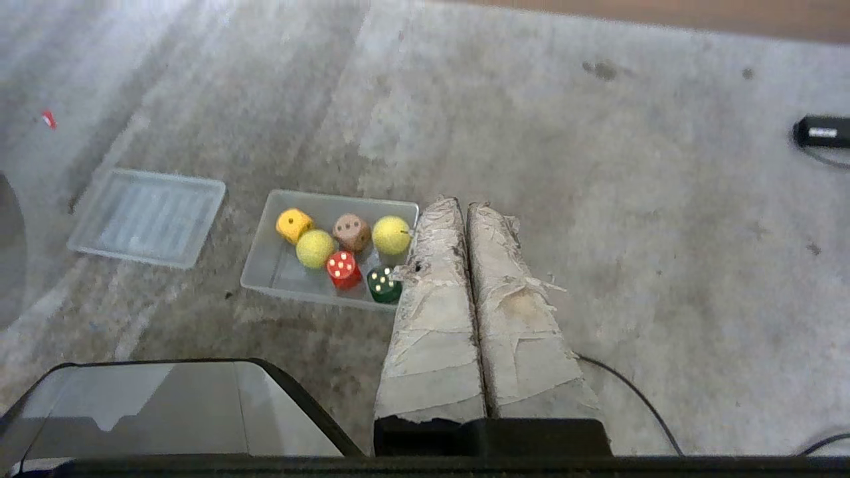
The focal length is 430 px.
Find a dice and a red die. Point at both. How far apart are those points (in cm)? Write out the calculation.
Dice: pixel (352, 233), depth ≈ 72.8 cm
Red die: pixel (343, 271), depth ≈ 70.2 cm
Gap across the image ≈ 6.4 cm
Depth gap = 72.8 - 70.2 = 2.6 cm
Total distance = sqrt(gap across the image^2 + depth gap^2) = sqrt(6.4^2 + 2.6^2) = 6.9 cm
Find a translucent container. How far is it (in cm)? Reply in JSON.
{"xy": [149, 211], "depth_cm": 84.3}
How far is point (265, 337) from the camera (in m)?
0.722
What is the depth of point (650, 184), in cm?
78.4
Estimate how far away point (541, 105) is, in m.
0.875
